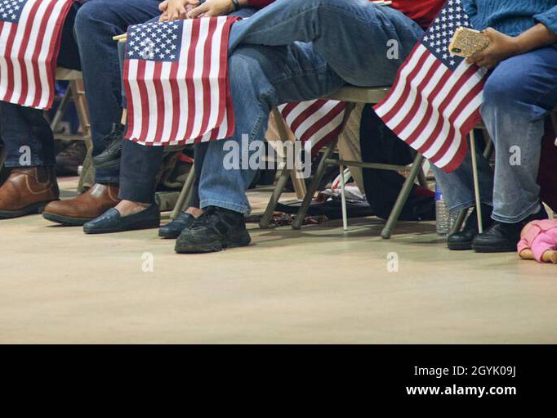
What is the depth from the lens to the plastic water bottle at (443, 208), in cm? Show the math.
Opposite edges: (439, 185), (443, 237)
True size across the view ≈ 16.3 cm
Size in the image = sqrt((443 - 439)^2 + (237 - 185)^2) = 52 px
Focal length ≈ 3330 px
Distance from the camera = focal length * true size / size in the image = 3330 * 16.3 / 52 = 1043.8 cm
